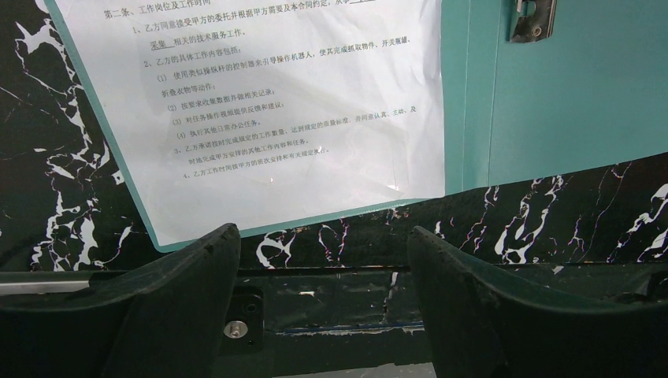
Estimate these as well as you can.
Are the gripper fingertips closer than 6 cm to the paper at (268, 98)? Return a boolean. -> false
